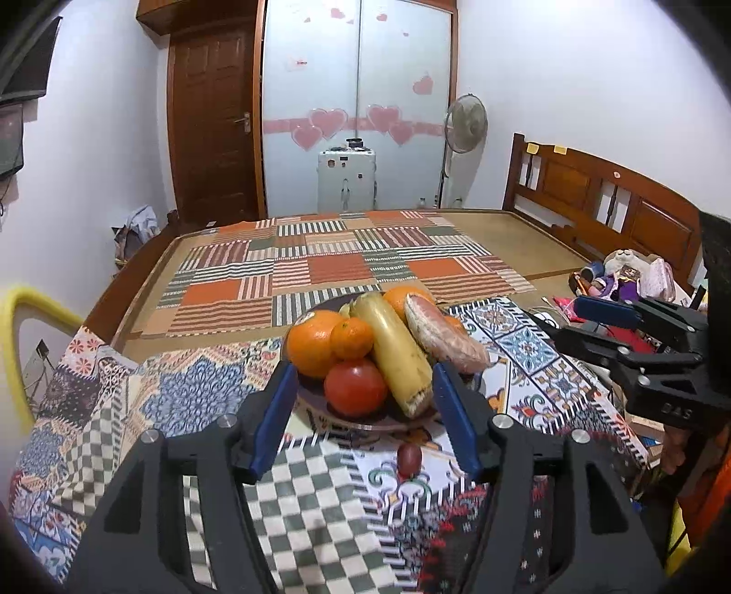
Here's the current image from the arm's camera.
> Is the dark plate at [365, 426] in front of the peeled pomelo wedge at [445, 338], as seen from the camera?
Yes.
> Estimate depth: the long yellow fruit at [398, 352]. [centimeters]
About 21.2 centimeters.
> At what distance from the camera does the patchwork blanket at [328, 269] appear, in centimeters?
About 84.7 centimeters.
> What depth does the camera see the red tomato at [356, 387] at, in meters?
About 0.200 meters.
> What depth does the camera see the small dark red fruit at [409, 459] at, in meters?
About 0.184 meters.
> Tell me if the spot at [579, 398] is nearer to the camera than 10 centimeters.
No.
